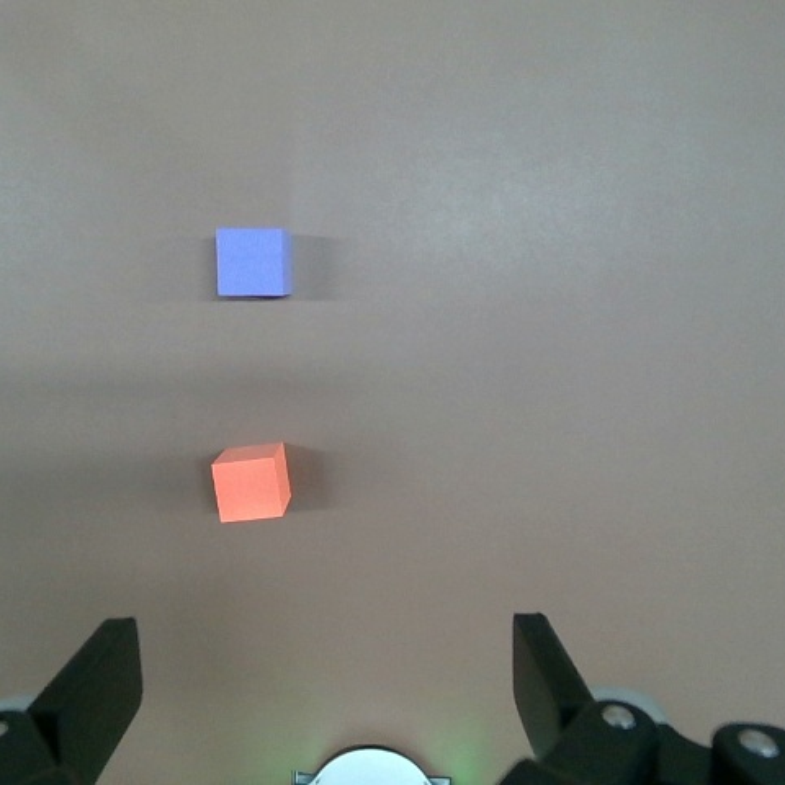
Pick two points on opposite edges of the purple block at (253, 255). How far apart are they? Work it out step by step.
Physical span ≈ 6.1 cm
Edge pixels: (253, 228), (253, 296)
Apparent span = 296 - 228 = 68 px
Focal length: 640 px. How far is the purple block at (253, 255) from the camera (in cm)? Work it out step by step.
Depth = focal length · physical span / apparent span = 640 · 6.1 / 68 = 57.4 cm
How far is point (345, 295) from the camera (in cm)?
63.4
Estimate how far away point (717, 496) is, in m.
0.666
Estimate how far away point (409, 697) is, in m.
0.721
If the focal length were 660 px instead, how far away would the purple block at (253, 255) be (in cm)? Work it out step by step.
Depth = focal length · physical span / apparent span = 660 · 6.1 / 68 = 59.2 cm
